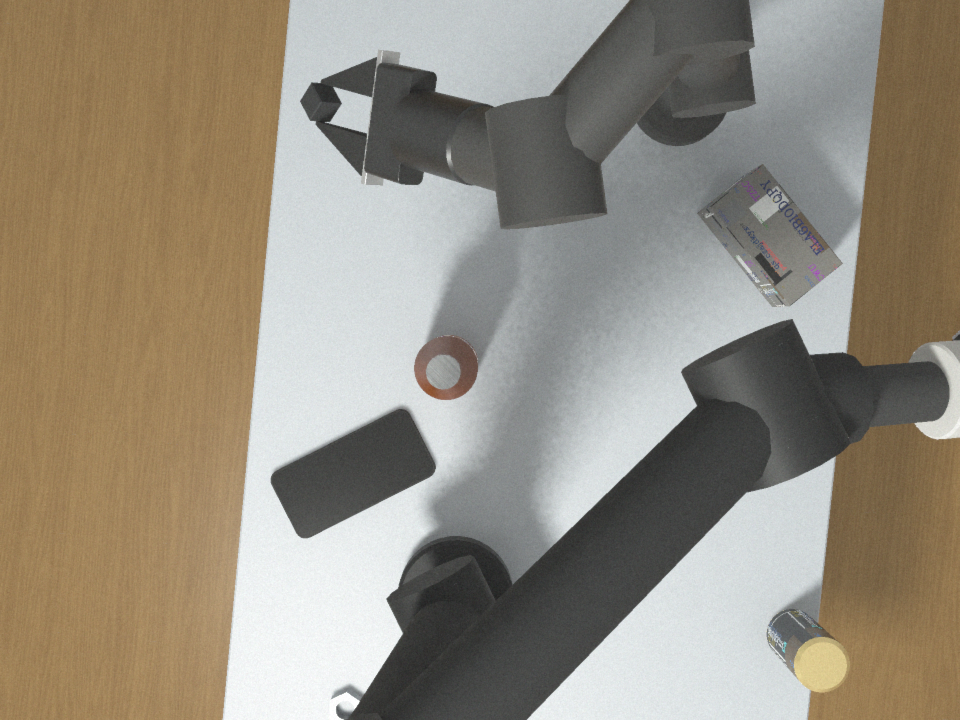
Find the depth of the point at column 738, row 239. Report lengths in m. Roughly is fine. Answer in a sentence.

In camera coordinates, the point at column 738, row 239 has a depth of 1.3 m.

From the camera, how far is the nut at column 339, row 698 (m)? Roughly is fine. Answer in a sentence.

Seen from the camera, the nut at column 339, row 698 lies at a depth of 1.4 m.

Next: the point at column 920, row 444 or the box at column 769, row 238, which is closer to the camera? Answer in a sentence.

Of the box at column 769, row 238 and the point at column 920, row 444, the one nearer the lens is the box at column 769, row 238.

camera to the bottle at column 446, row 367 distance pls
Report lengths in m. Roughly is fine. Answer in a sentence.

The camera is separated from the bottle at column 446, row 367 by 1.2 m.

Tell me how far into the scene the point at column 195, row 461 sits, measured from the camera. Report lengths in m. Roughly is fine. Answer in a sentence.

The estimated depth of the point at column 195, row 461 from the camera is 2.1 m.

